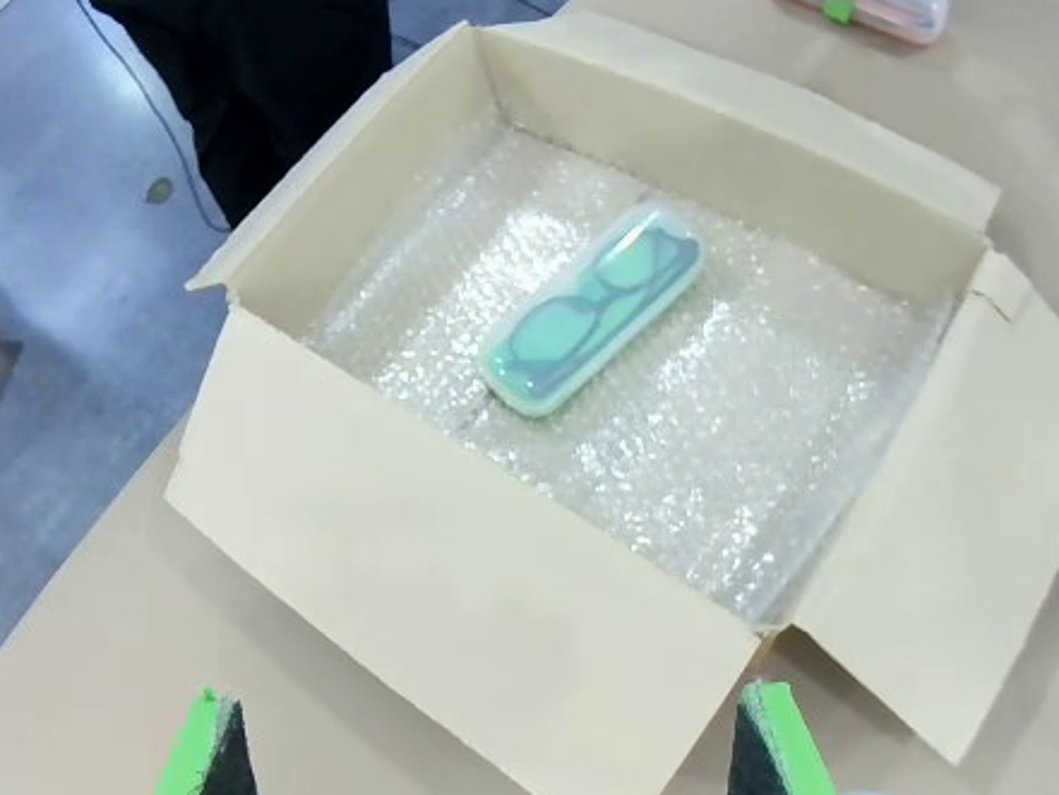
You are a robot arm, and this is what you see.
<question>Please report the distance between the lens and the mint-green case @ (594, 313). No need to be exact. Use a full sentence.</question>
<answer>The distance from the camera to the mint-green case @ (594, 313) is 52 cm.</answer>
<question>Please report the distance between the lens and the box @ (481, 630). No need to be exact. Use a full sentence.</question>
<answer>The distance from the camera to the box @ (481, 630) is 41 cm.</answer>
<question>Judging by the image, how wide do you think the mint-green case @ (594, 313) is? No need to be exact. Use a full sentence.</question>
<answer>Measured across, the mint-green case @ (594, 313) comes to 6 cm.</answer>
<question>Measure the box @ (481, 630) to the mint-green case @ (594, 313), straight line. No need to be exact. Tell me briefly.</question>
<answer>Straight-line distance, the box @ (481, 630) to the mint-green case @ (594, 313): 21 cm.</answer>
